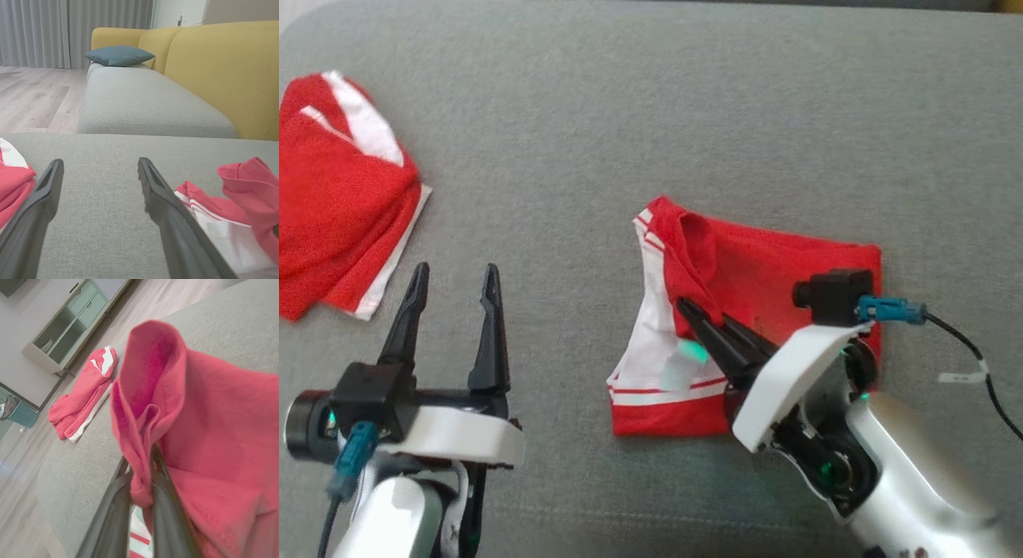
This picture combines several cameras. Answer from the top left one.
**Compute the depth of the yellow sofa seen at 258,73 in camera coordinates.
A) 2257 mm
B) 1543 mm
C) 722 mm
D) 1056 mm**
C)

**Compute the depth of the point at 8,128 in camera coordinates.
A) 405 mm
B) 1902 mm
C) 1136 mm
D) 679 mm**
C)

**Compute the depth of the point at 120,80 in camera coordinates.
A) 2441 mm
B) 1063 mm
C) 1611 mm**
B)

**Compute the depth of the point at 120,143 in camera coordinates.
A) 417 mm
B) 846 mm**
A)

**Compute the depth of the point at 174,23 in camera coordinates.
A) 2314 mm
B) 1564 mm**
A)

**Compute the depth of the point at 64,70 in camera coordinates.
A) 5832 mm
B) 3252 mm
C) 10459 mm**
B)

